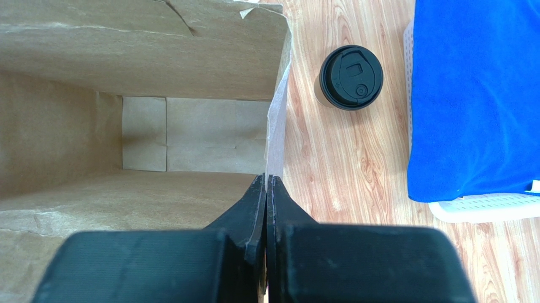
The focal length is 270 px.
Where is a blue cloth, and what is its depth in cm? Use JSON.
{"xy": [475, 94], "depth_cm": 34.7}
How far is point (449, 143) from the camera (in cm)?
35.7
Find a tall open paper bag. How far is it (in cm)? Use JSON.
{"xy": [127, 63], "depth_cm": 23.3}
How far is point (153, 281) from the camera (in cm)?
3.1
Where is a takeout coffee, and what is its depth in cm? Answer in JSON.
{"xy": [350, 77], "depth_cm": 36.2}
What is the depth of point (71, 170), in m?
0.311
